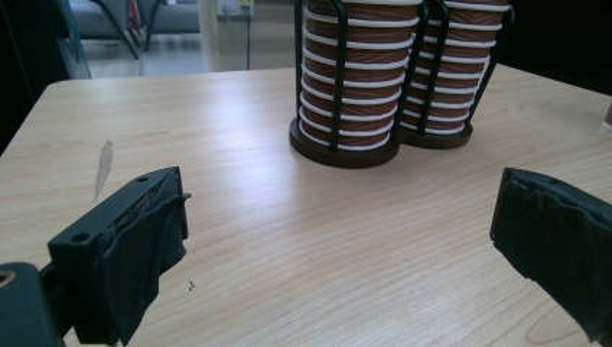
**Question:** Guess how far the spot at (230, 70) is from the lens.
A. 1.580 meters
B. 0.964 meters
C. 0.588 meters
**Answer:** A

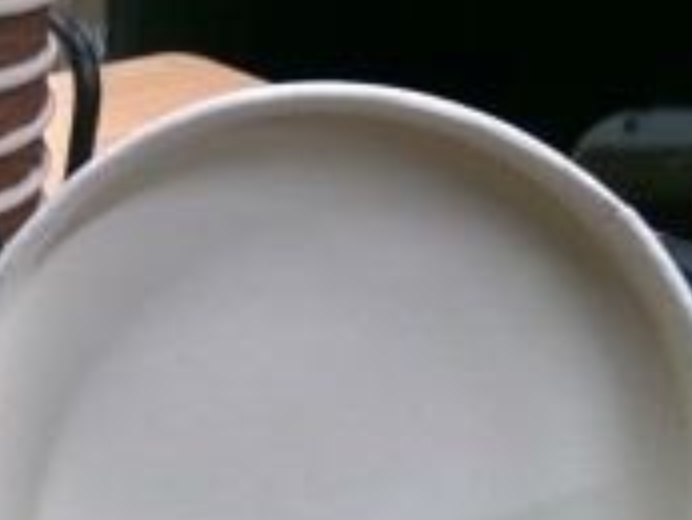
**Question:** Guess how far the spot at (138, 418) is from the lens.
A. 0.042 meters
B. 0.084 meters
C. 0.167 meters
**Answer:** B

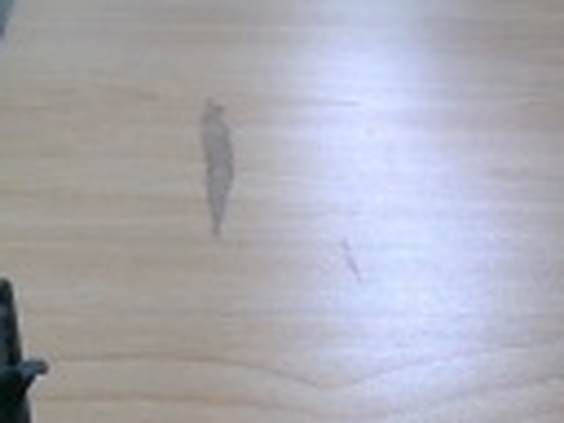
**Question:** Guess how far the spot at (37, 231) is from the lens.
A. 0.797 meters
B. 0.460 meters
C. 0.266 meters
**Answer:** C

